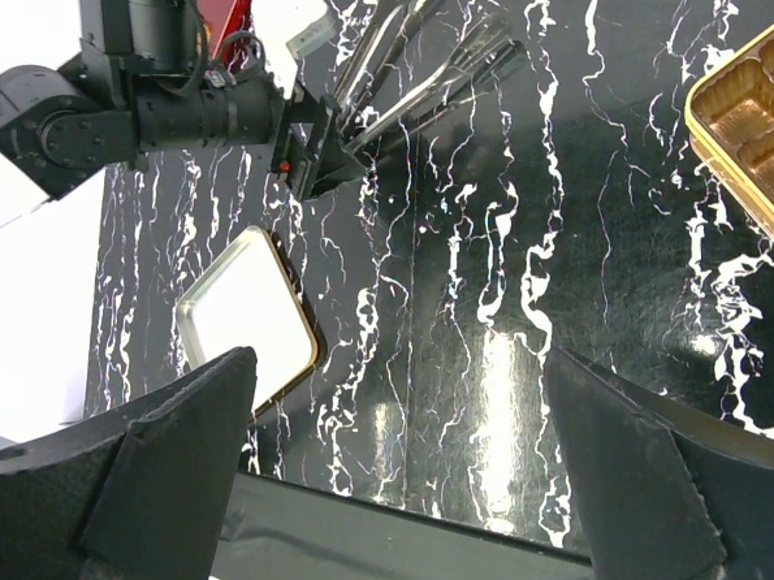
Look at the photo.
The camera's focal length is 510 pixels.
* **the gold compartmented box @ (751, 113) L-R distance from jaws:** 23.5 cm right
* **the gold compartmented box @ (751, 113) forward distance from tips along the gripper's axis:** 22.5 cm
